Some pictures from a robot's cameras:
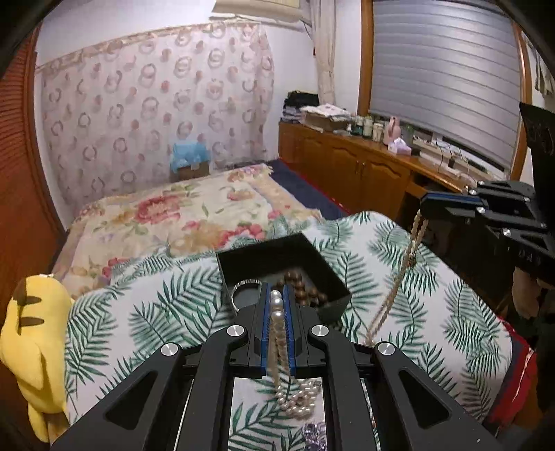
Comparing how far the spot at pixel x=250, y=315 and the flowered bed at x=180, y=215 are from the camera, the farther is the flowered bed at x=180, y=215.
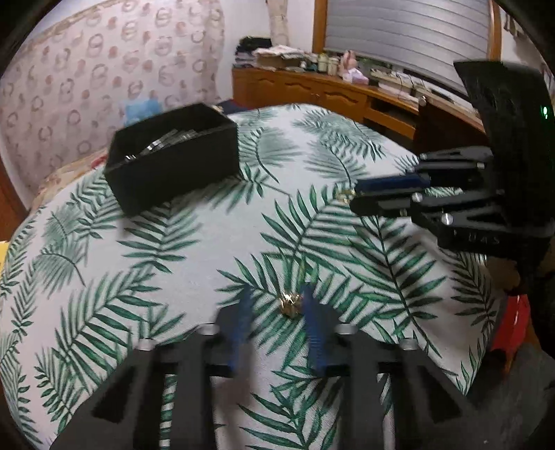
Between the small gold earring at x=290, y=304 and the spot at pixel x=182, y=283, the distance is 0.07 m.
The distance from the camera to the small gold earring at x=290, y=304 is 0.12 m.
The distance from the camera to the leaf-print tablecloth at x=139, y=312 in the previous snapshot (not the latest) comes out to 0.24 m.
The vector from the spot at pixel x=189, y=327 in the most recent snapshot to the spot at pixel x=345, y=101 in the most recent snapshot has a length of 1.42 m.
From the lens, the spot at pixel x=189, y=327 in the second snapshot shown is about 0.11 m away.
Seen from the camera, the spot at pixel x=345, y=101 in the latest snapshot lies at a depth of 1.14 m.
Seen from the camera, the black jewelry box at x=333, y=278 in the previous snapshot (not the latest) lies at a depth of 0.25 m.
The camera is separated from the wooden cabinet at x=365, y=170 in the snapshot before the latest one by 1.39 m.
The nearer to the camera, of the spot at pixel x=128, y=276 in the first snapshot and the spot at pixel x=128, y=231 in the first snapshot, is the spot at pixel x=128, y=276 in the first snapshot.
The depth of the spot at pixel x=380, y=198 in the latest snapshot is 0.13 m.
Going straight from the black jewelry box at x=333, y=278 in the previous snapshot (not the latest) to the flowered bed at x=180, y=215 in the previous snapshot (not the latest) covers 0.90 m.
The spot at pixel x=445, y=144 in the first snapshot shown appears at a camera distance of 1.11 m.
